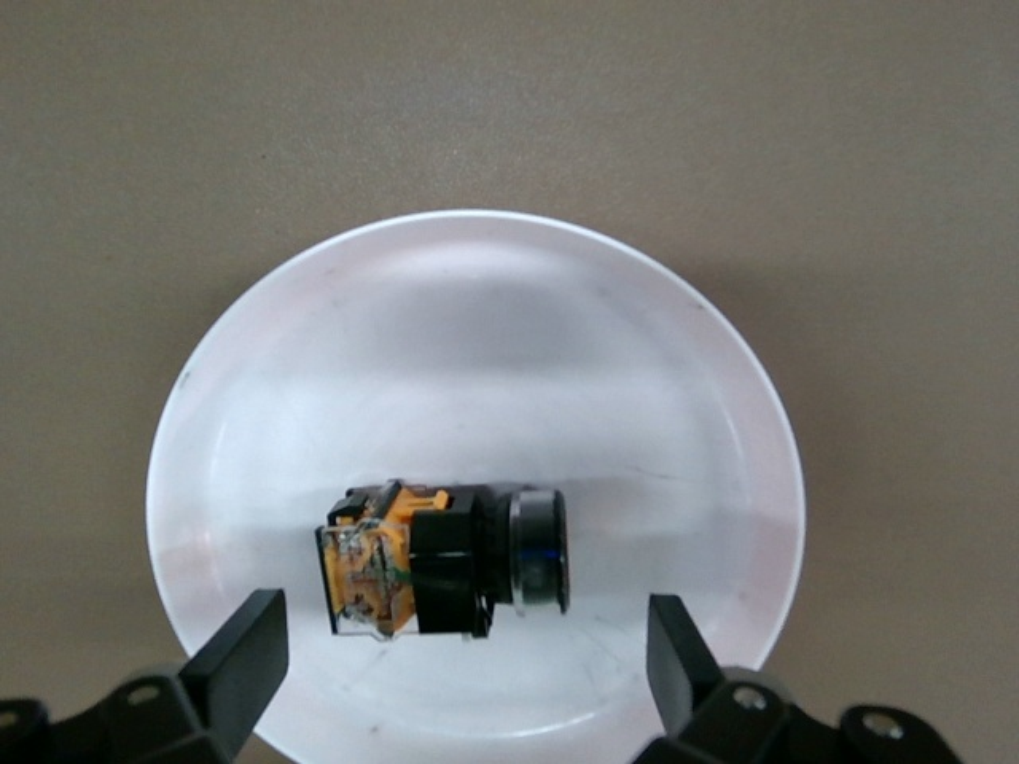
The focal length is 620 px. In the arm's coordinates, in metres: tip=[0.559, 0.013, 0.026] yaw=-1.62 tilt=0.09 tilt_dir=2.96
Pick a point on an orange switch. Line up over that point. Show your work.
Orange switch: at (446, 561)
Going straight down, the gripper lands at: (472, 608)
Gap right in the image ≈ -0.007 m
Gap up in the image ≈ 0.015 m
Image right, in the arm's axes = (cos(yaw), sin(yaw)) = (cos(-1.62), sin(-1.62)) = (-0.049, -0.999)
Image up, in the arm's axes = (-sin(yaw), cos(yaw)) = (0.999, -0.049)
Move = gap right × image right + gap up × image up = -0.007 × (-0.049, -0.999) + 0.015 × (0.999, -0.049) = (0.015, 0.006) m
New position = tip + move = (0.559, 0.013) + (0.015, 0.006) = (0.574, 0.019) m
Distance to move = √(0.015² + 0.006²) = 0.016 m
Already lined up (within 0.02 m)? 0.016 < 0.02, so yes
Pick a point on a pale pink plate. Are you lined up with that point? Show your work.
Pale pink plate: at (478, 303)
Going straight down, the gripper lands at: (472, 608)
Gap right in the image ≈ 0.001 m
Gap up in the image ≈ 0.079 m
Image right, in the arm's axes = (cos(yaw), sin(yaw)) = (cos(-1.62), sin(-1.62)) = (-0.049, -0.999)
Image up, in the arm's axes = (-sin(yaw), cos(yaw)) = (0.999, -0.049)
Move = gap right × image right + gap up × image up = 0.001 × (-0.049, -0.999) + 0.079 × (0.999, -0.049) = (0.079, -0.005) m
New position = tip + move = (0.559, 0.013) + (0.079, -0.005) = (0.638, 0.008) m
Distance to move = √(0.079² + (-0.005)²) = 0.079 m
Lined up (within 0.02 m)? 0.079 ≥ 0.02, so no
